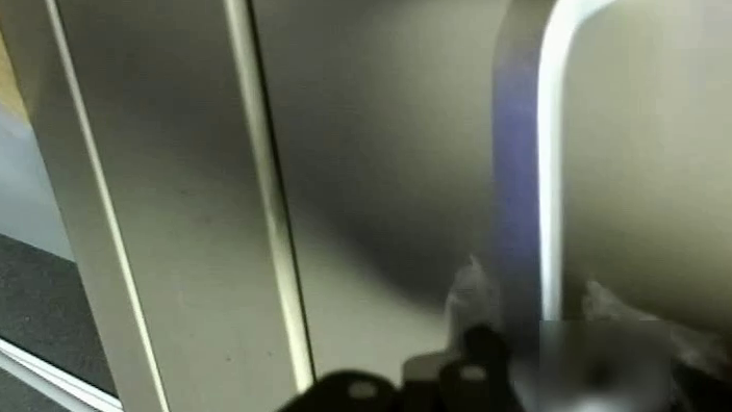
Which of the bent metal handle at pixel (530, 137) and pixel (225, 73) is at the front, depth-wise?
The bent metal handle at pixel (530, 137).
Which one is farther, camera-wise: pixel (722, 333) or pixel (139, 210)?
Pixel (139, 210).
Pixel (160, 6) and the bent metal handle at pixel (530, 137): distance? Round it.
About 12 centimeters.
Compared to pixel (231, 114), how much farther from the lens is pixel (255, 386)? Round it.
About 4 centimeters.
Which has the lower depth value, pixel (9, 56) or pixel (160, 6)?
Pixel (160, 6).
